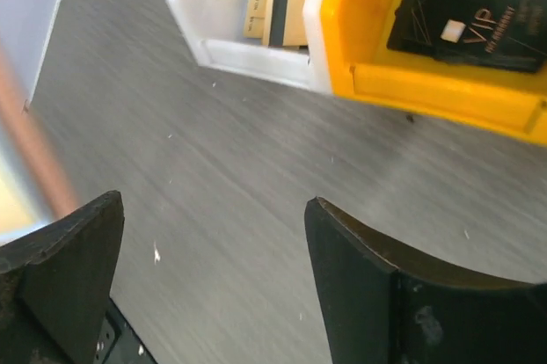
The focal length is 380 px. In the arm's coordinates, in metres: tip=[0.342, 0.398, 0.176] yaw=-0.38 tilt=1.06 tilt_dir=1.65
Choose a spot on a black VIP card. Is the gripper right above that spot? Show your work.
Black VIP card: pixel (495, 1)
Spot straight below the gripper: (350, 185)
Error right in the image ≈ 0.087 m
Error up in the image ≈ 0.106 m
Image right, in the arm's axes = (cos(yaw), sin(yaw)) = (cos(-0.38), sin(-0.38)) = (0.929, -0.371)
Image up, in the arm's axes = (-sin(yaw), cos(yaw)) = (0.371, 0.929)
Move = error right × image right + error up × image up = 0.087 × (0.929, -0.371) + 0.106 × (0.371, 0.929) = (0.120, 0.066) m
Target = tip + move = (0.342, 0.398) + (0.120, 0.066) = (0.462, 0.464) m
Distance to move = √(0.120² + 0.066²) = 0.137 m
Lined up (within 0.02 m)? 0.137 ≥ 0.02, so no
